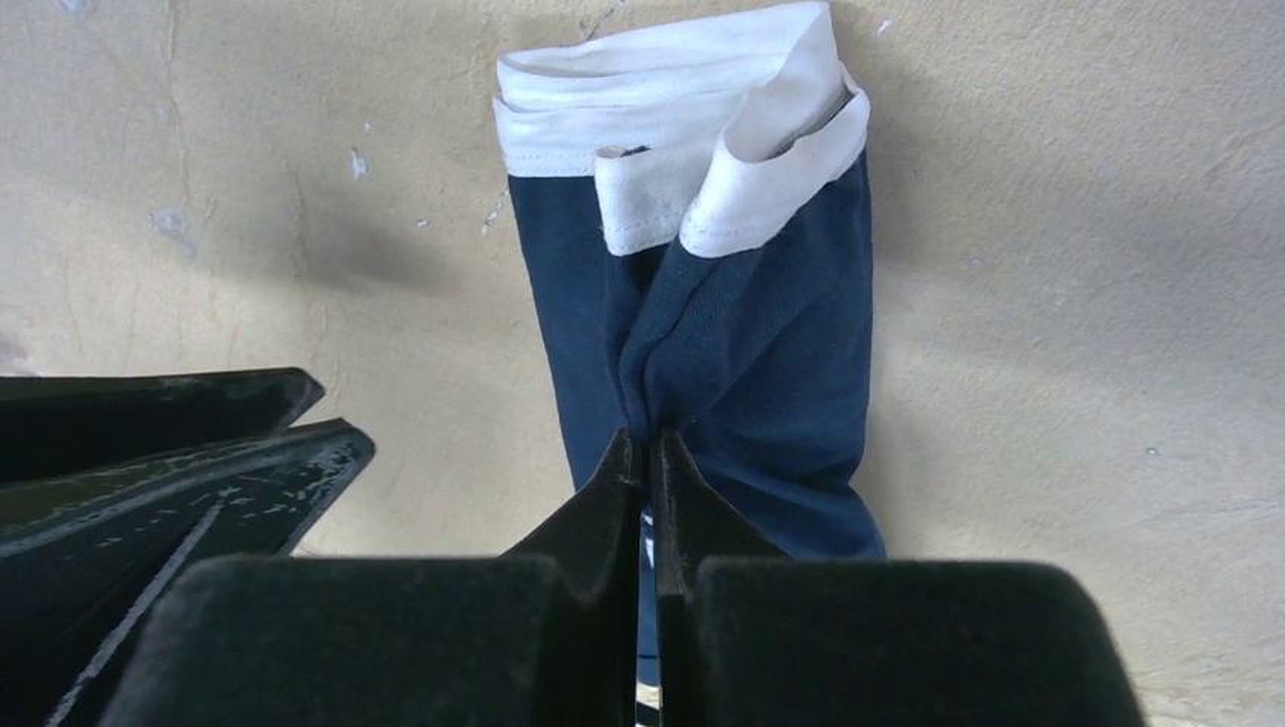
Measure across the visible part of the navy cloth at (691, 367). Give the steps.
Actual span ≈ 8.8 cm
Opposite edges: (552, 376), (868, 356)
Span in the image = √((868 - 552)² + (376 - 356)²) = 317 px
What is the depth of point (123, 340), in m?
0.262
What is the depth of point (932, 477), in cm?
18.9
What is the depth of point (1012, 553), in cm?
19.7
